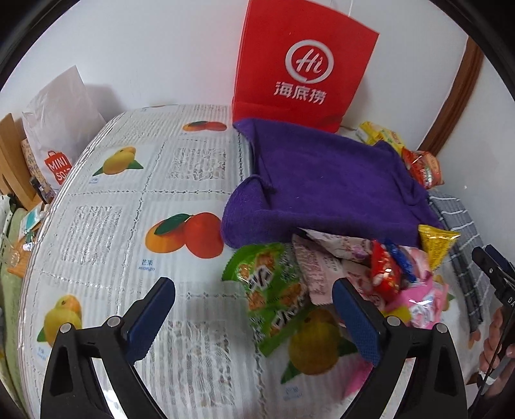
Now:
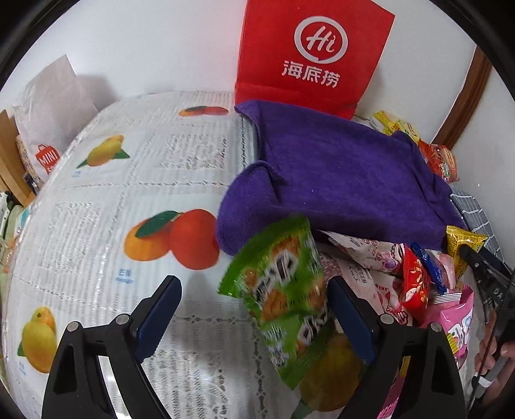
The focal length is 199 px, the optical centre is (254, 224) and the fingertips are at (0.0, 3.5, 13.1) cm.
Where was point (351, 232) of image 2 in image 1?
[326, 230]
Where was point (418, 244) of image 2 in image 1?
[391, 241]
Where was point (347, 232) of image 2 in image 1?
[322, 230]
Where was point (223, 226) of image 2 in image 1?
[225, 226]
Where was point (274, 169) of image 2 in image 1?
[266, 180]
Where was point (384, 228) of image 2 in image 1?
[359, 227]
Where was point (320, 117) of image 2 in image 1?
[307, 132]
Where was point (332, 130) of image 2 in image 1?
[317, 143]
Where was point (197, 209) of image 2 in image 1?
[204, 212]
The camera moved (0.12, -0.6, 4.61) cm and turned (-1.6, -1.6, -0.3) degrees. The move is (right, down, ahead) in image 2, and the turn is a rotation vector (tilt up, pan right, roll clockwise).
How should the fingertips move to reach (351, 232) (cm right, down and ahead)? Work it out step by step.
Same point in image 1: (326, 230)
Lens distortion: too large to triangulate
Estimated depth ≈ 14.3 cm
Right of the camera ≈ 7.6 cm
Down from the camera ≈ 0.6 cm
From the fingertips = (right, down, depth) − fingertips = (7.6, 0.6, 14.3) − (0.0, 3.5, 13.1) = (7.6, -2.9, 1.2) cm
Between the fingers? no
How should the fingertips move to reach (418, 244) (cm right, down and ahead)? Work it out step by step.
Same point in image 1: (391, 241)
Lens distortion: too large to triangulate
Estimated depth ≈ 16.6 cm
Right of the camera ≈ 18.5 cm
Down from the camera ≈ 2.3 cm
From the fingertips = (right, down, depth) − fingertips = (18.5, 2.3, 16.6) − (0.0, 3.5, 13.1) = (18.5, -1.2, 3.5) cm
Between the fingers? no
